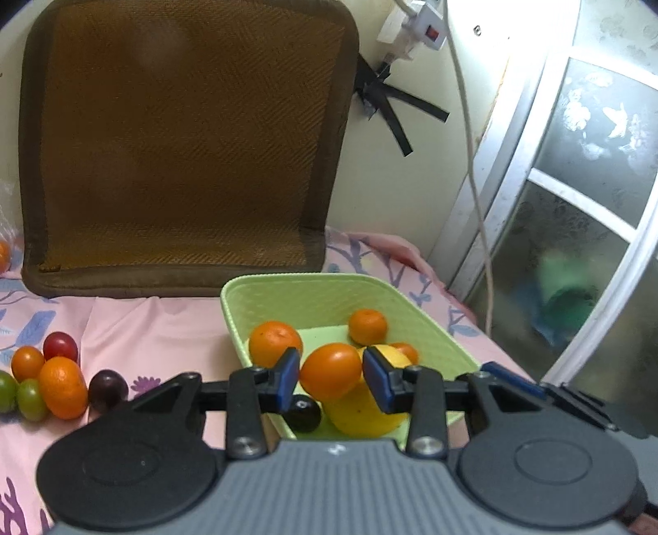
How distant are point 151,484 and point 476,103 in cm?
59.0

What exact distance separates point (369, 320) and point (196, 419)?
0.219 meters

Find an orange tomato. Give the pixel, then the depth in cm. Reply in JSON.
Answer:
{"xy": [331, 373], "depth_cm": 14.7}

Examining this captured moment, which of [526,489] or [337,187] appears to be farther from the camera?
[337,187]

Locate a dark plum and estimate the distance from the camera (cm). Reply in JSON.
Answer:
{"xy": [303, 418], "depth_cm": 17.3}

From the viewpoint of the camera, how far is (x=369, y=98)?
34.0 centimetres

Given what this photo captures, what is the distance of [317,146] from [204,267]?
0.624ft

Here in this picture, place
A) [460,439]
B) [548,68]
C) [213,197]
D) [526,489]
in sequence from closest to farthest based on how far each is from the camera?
[526,489], [460,439], [213,197], [548,68]

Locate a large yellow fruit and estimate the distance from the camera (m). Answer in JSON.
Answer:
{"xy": [362, 412], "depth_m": 0.166}

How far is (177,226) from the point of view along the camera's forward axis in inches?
12.21

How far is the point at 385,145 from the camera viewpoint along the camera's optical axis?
1.325 ft

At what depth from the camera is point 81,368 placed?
0.155m

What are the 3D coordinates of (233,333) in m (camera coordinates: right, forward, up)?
(-0.064, 0.182, -0.032)

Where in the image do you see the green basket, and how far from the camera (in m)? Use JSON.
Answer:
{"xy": [304, 292], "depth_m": 0.281}

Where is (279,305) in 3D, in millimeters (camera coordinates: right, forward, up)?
(-51, 270, -20)

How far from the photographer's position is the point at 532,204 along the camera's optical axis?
45.2cm

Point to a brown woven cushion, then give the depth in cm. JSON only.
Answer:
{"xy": [181, 144], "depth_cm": 26.5}

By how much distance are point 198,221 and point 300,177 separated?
0.131 meters

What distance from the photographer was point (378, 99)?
34.8cm

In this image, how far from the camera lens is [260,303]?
25.8cm

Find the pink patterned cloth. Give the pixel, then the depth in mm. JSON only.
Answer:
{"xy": [165, 325], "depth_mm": 230}

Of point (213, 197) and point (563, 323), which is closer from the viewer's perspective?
point (213, 197)

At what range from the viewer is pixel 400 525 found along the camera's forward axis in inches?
1.48
